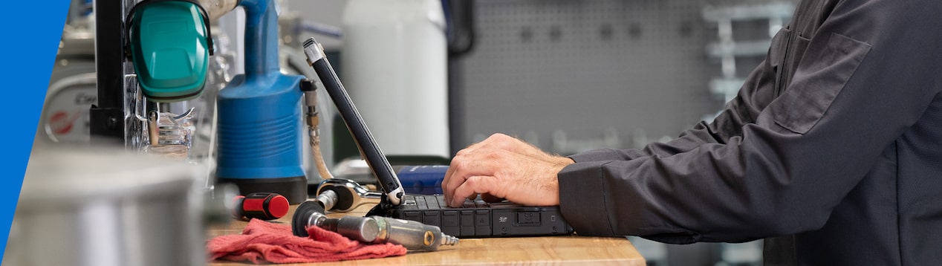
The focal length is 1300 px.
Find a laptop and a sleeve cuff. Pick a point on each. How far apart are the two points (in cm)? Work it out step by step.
Laptop: pixel (431, 203), depth ≈ 172.0 cm
Sleeve cuff: pixel (585, 198), depth ≈ 166.3 cm
Gap across the image ≈ 19.9 cm
Depth gap = 172.0 − 166.3 = 5.7 cm
Distance = √(gap across the image² + depth gap²) = √(19.9² + 5.7²) = 20.7 cm
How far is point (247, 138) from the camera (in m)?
1.999
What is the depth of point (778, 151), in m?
1.643
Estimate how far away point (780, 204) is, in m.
1.645
